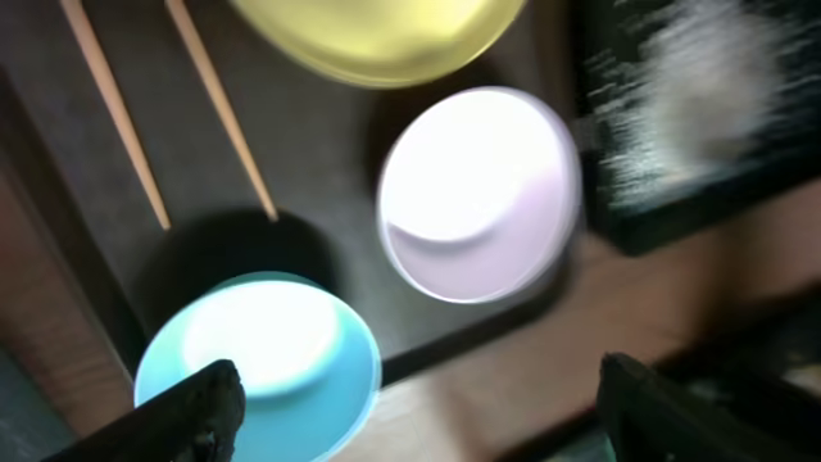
The yellow plate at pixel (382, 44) is located 20 centimeters from the end effector's fingertips.
The white bowl at pixel (480, 204) is located 20 centimeters from the end effector's fingertips.
